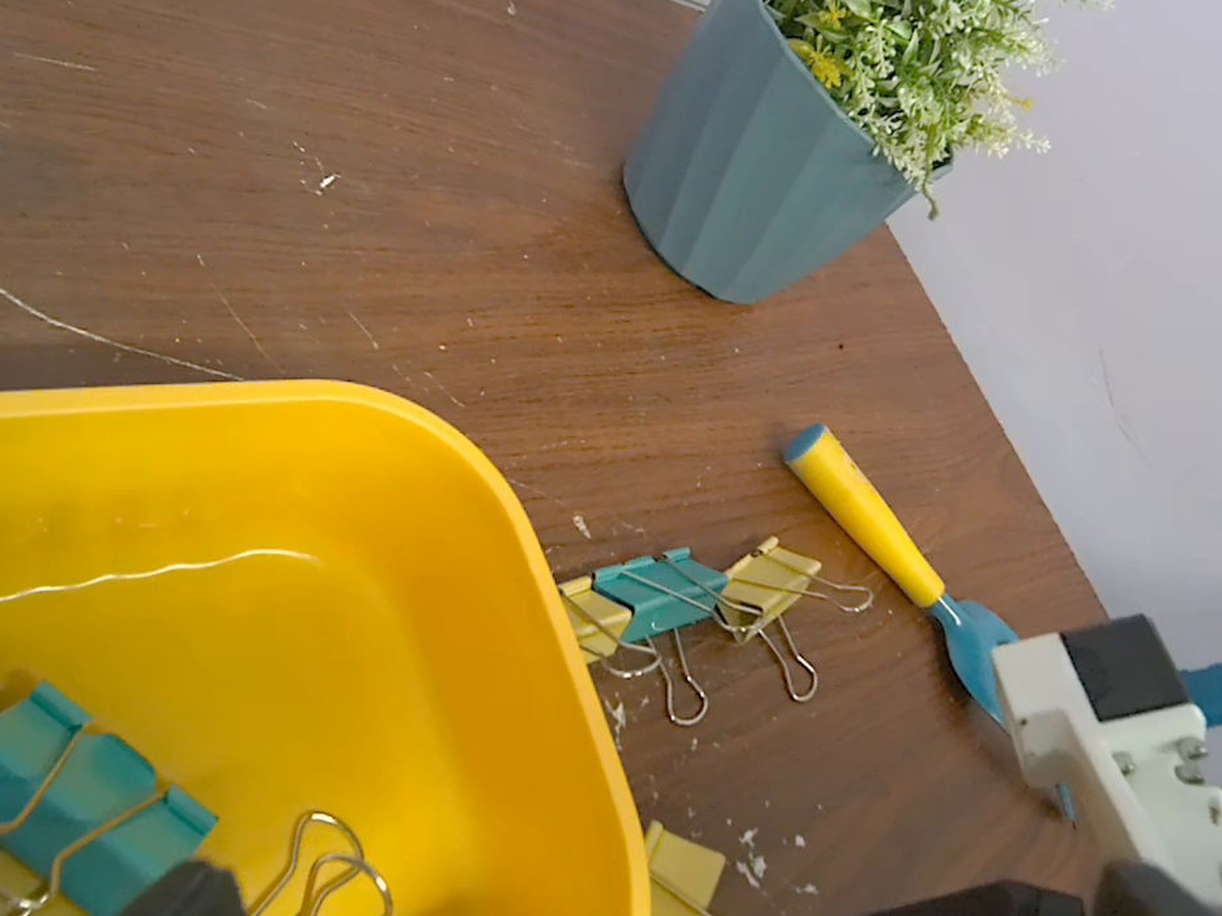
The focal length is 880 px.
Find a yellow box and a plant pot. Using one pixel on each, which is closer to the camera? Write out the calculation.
Yellow box: pixel (256, 561), depth ≈ 25.3 cm
Plant pot: pixel (762, 186), depth ≈ 39.7 cm
Compare the depths: 25.3 < 39.7
Closer to the camera: yellow box
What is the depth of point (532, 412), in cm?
35.0
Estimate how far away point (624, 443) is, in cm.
37.1
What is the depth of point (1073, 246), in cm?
62.2
